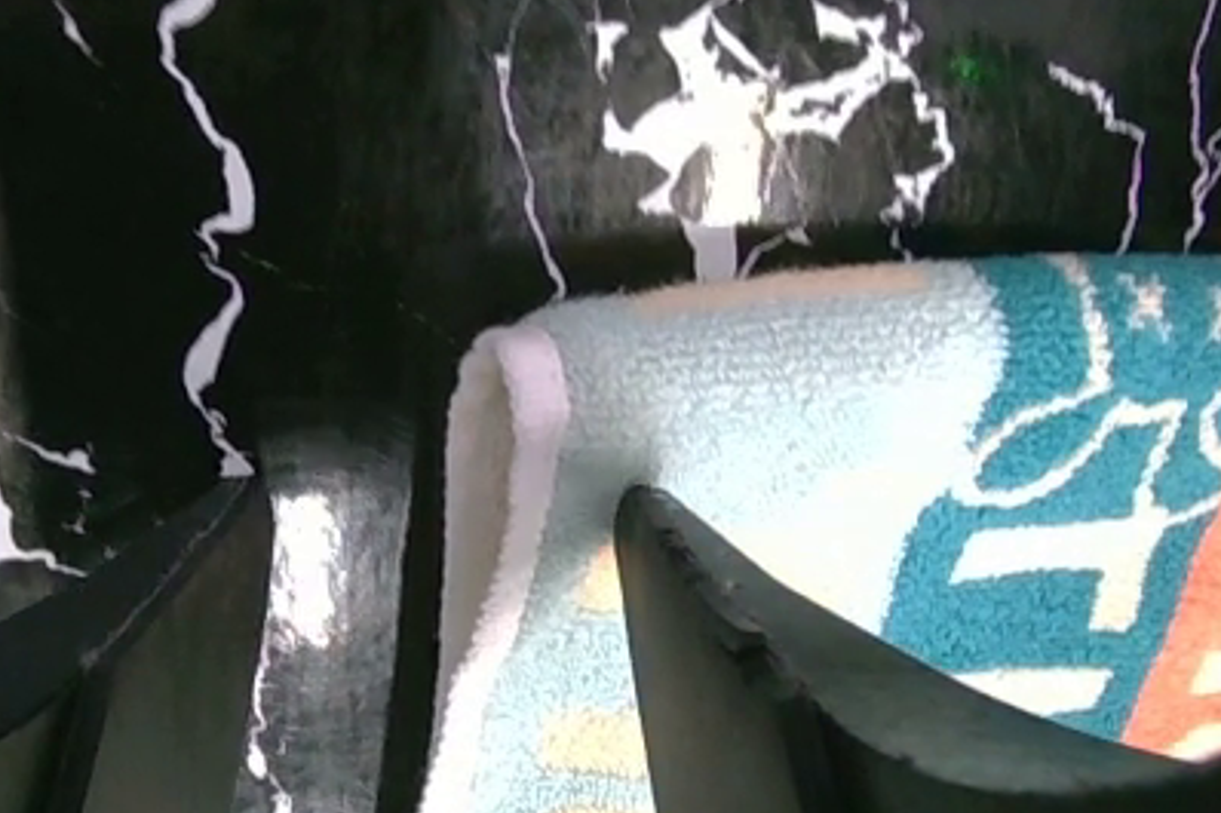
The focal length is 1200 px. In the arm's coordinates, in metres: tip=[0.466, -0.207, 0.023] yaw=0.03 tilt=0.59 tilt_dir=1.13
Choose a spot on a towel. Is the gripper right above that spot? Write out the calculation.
Towel: at (1121, 489)
Going straight down, the gripper lands at: (419, 482)
Gap right in the picture ≈ 0.105 m
Gap up in the picture ≈ -0.008 m
Picture right, in the arm's axes = (cos(yaw), sin(yaw)) = (cos(0.03), sin(0.03)) = (1.000, 0.030)
Picture up, in the arm's axes = (-sin(yaw), cos(yaw)) = (-0.030, 1.000)
Move = gap right · picture right + gap up · picture up = 0.105 · (1.000, 0.030) + (-0.008) · (-0.030, 1.000) = (0.105, -0.005) m
Goal = tip + move = (0.466, -0.207) + (0.105, -0.005) = (0.571, -0.212) m
Length of the move = √(0.105² + (-0.005)²) = 0.105 m
Lined up (within 0.02 m)? 0.105 ≥ 0.02, so no
